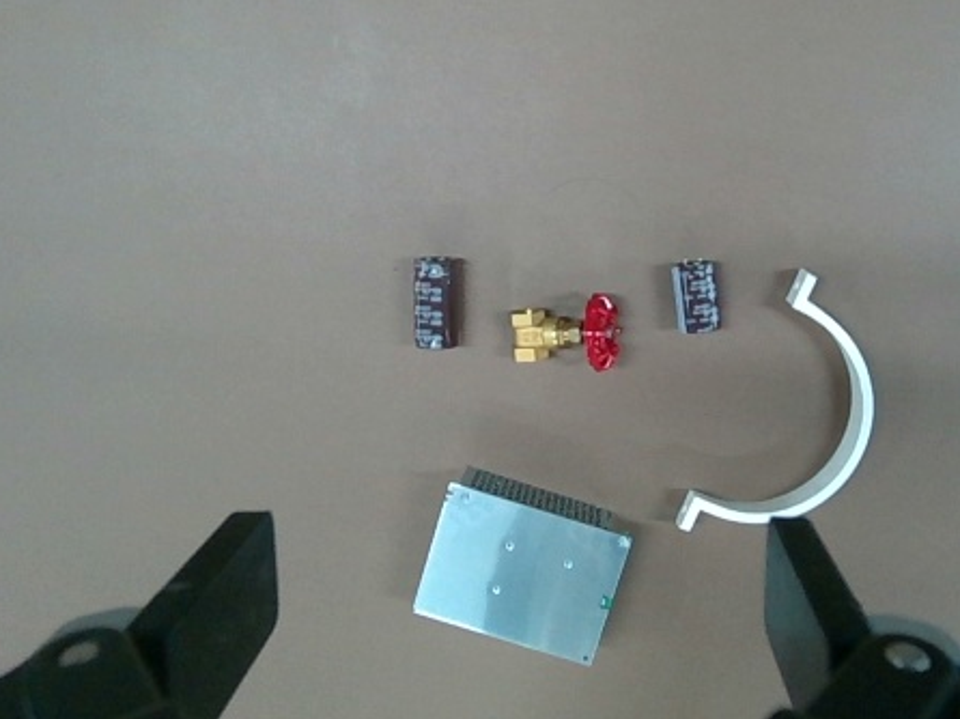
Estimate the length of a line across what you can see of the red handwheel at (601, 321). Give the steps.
Real span: about 5.1 cm
Opposite edges: (601, 293), (601, 371)
Span in the image = 371 - 293 = 78 px
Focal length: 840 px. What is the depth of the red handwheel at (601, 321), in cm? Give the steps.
Depth = focal length * real span / span in the image = 840 * 5.1 / 78 = 54.9 cm
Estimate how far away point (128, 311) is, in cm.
60.1
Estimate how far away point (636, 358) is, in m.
0.593
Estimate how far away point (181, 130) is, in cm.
58.9
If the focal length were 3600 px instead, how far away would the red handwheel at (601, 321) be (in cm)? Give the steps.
Depth = focal length * real span / span in the image = 3600 * 5.1 / 78 = 235.4 cm
